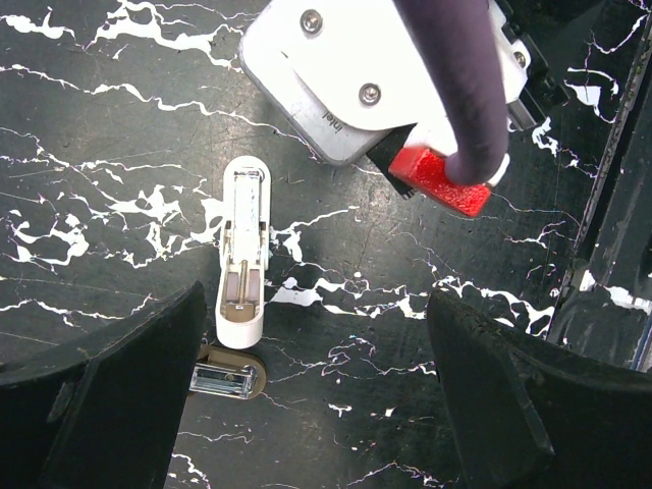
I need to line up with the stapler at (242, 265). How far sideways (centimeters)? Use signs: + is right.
-4.0
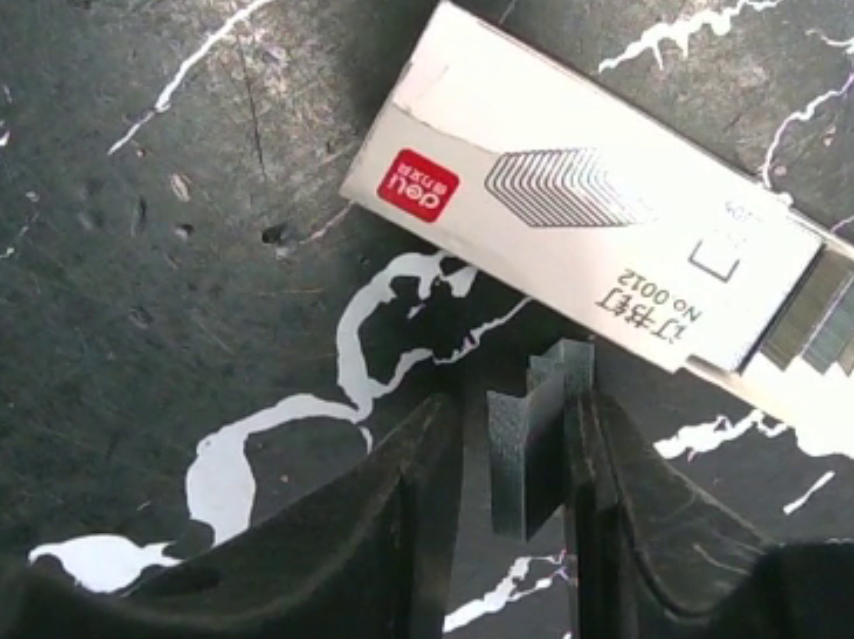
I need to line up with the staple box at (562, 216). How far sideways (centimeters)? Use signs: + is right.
+0.8
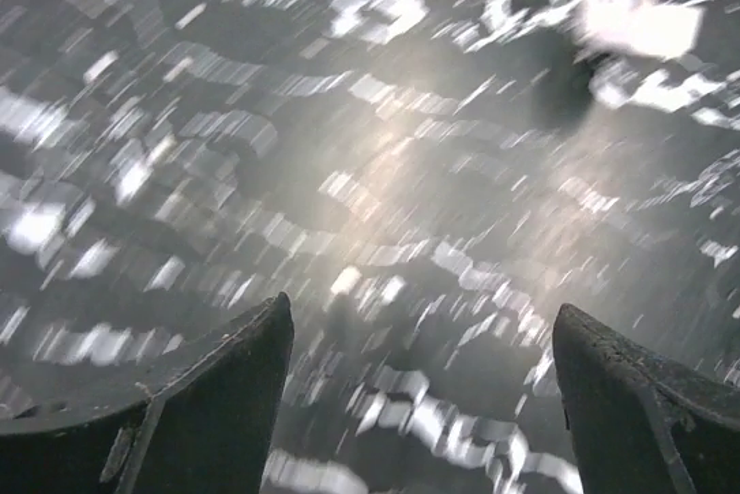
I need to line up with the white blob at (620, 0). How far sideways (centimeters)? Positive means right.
+9.9
